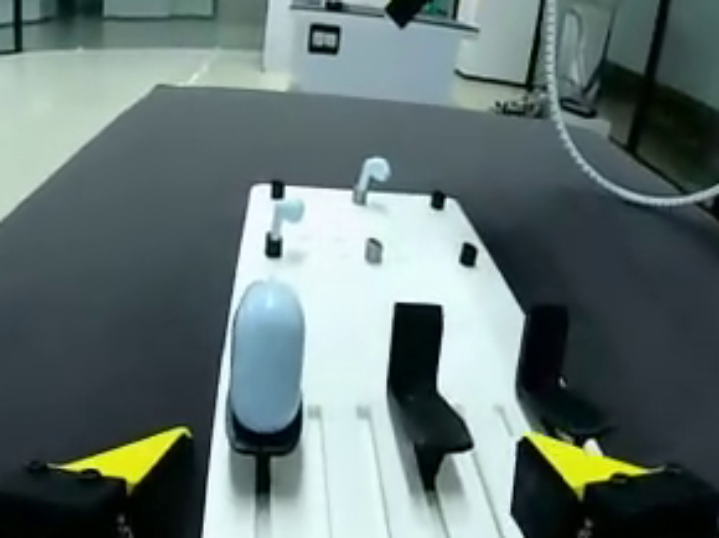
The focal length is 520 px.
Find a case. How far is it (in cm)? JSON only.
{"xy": [269, 358], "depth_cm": 16.1}
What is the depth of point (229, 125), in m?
0.552
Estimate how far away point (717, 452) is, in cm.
20.2
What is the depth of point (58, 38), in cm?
428.3
